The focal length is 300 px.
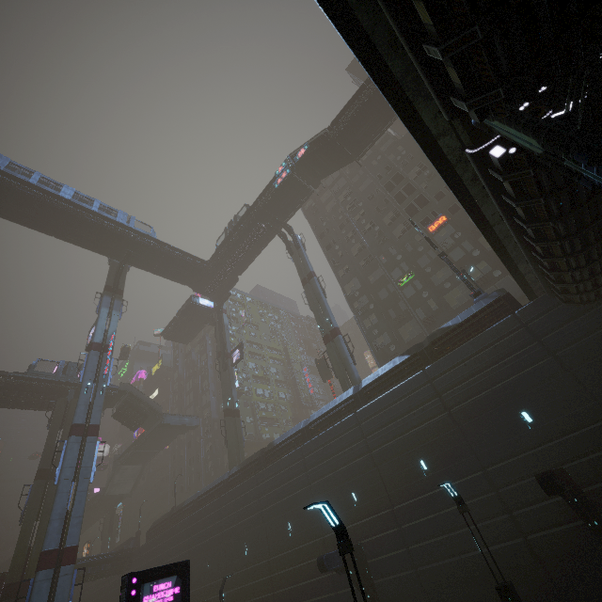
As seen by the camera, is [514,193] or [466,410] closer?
[514,193]

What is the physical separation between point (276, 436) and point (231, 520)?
29.7 meters

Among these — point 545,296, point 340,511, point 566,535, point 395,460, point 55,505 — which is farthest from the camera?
point 55,505

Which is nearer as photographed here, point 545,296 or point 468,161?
point 468,161

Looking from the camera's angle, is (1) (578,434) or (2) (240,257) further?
(2) (240,257)

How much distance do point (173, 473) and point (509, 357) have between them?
200 feet

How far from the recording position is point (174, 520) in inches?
1357

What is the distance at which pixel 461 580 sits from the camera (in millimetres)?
14844

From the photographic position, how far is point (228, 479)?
3011 centimetres

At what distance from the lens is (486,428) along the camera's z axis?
16.1 metres

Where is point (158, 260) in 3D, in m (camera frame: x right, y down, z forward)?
(-20.02, -5.75, 42.28)

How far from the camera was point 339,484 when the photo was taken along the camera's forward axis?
68.9 ft

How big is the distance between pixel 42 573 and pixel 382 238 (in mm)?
41904

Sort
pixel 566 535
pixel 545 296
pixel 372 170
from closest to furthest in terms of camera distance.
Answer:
pixel 566 535, pixel 545 296, pixel 372 170

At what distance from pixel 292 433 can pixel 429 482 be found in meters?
12.2

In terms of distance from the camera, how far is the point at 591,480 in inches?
502

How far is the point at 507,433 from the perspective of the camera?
1541cm

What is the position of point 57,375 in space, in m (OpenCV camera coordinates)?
(-31.53, 9.70, 39.03)

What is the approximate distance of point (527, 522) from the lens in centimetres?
1370

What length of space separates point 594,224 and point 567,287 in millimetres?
4905

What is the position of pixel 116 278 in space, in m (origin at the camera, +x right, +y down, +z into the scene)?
(-24.33, -2.91, 39.62)

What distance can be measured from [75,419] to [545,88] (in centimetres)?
3632

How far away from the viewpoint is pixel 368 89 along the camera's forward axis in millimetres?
31062
